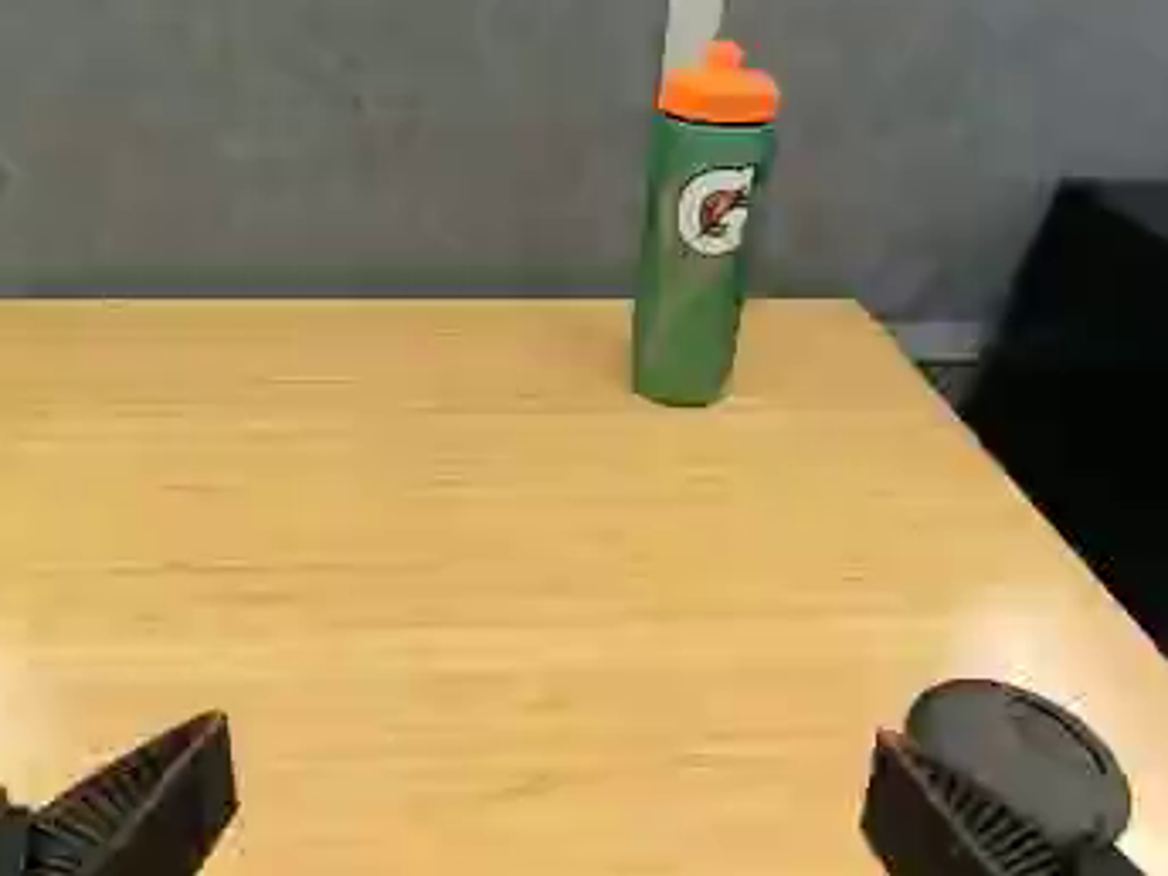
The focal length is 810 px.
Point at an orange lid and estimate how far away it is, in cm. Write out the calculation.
Position in the image: (714, 89)
Edges: (663, 81), (775, 81)
Apparent size = 775 − 663 = 112 px
Physical size ≈ 6.4 cm
Distance = focal length × physical size ÷ apparent size = 810 × 6.4 ÷ 112 = 46.3 cm
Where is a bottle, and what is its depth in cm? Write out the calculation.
Position in the image: (707, 164)
Edges: (647, 215), (751, 230)
Apparent size = √((751 − 647)² + (230 − 215)²) = 105 px
Physical size ≈ 6.5 cm
Distance = focal length × physical size ÷ apparent size = 810 × 6.5 ÷ 105 = 50.1 cm
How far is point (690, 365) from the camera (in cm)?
55.8
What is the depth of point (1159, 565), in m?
0.606
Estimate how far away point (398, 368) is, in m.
0.609
